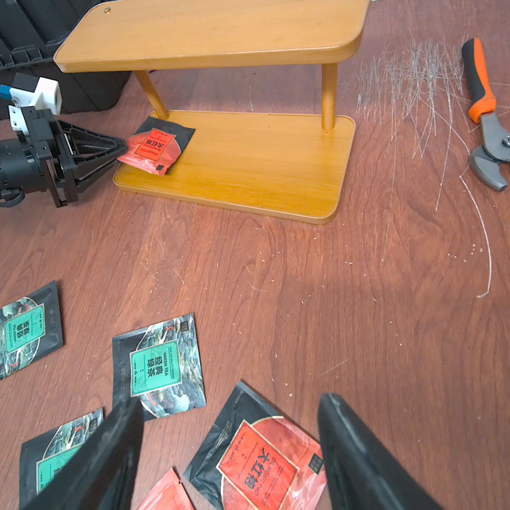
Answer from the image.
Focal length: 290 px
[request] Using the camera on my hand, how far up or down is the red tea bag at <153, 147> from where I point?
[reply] 3.1 centimetres up
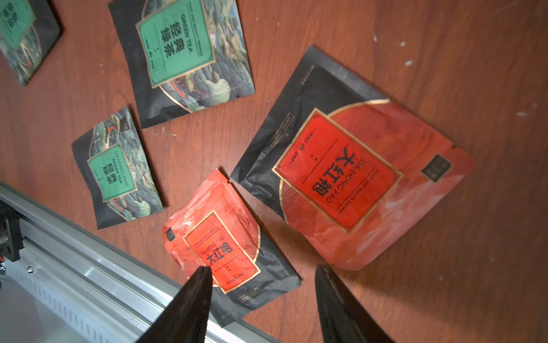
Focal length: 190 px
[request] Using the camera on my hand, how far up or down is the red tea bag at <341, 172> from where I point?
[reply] 4.2 centimetres up
